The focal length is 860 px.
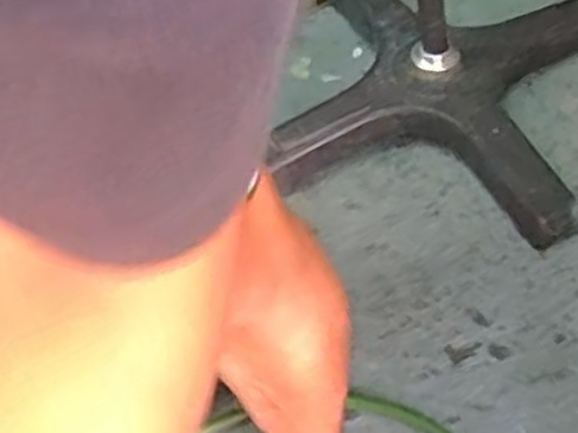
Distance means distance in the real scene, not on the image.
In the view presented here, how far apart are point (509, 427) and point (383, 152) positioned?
1.468ft

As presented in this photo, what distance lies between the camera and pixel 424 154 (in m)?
1.22

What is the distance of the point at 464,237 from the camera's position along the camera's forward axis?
3.706 ft

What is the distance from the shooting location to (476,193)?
117.2cm

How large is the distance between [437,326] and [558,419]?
0.18 meters

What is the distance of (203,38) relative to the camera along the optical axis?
0.20 metres

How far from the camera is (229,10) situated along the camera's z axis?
0.20 metres

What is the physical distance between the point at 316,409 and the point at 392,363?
318 mm

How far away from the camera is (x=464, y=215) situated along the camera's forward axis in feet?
3.82

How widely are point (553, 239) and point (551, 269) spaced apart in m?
0.04

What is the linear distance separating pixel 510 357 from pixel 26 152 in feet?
2.92

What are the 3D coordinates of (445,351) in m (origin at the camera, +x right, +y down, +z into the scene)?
(0.192, 0.164, 1.048)

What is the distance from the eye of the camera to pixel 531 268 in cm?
108.8

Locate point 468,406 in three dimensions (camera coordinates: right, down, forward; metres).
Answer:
(0.208, 0.218, 0.993)

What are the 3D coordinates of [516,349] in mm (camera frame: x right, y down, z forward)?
(278, 162, 1036)

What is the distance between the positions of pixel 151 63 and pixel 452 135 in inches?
40.19

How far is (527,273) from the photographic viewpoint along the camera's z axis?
108.3 centimetres

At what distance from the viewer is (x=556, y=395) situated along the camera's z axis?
3.244 ft
